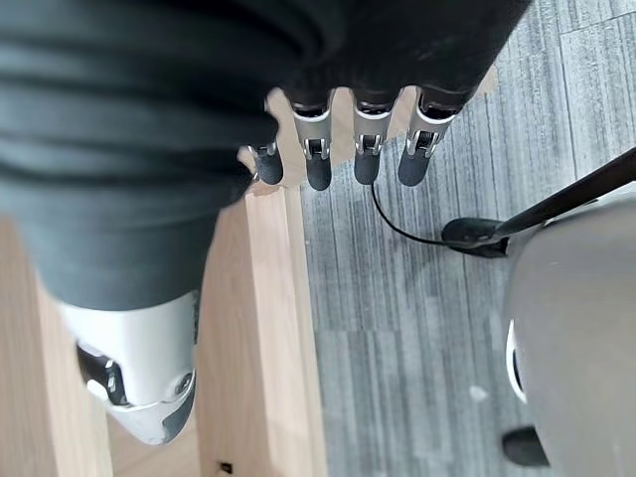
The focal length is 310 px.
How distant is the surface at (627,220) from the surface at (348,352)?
66.1 centimetres
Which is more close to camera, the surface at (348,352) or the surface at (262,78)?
The surface at (262,78)
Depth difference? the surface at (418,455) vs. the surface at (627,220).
54.3 centimetres
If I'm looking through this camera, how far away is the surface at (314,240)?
75.2 centimetres
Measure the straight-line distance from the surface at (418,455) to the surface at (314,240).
49.4 centimetres
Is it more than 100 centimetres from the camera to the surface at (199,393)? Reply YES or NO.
NO
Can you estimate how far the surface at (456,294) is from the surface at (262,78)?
63.3 centimetres
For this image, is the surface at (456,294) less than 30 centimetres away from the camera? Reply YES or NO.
NO
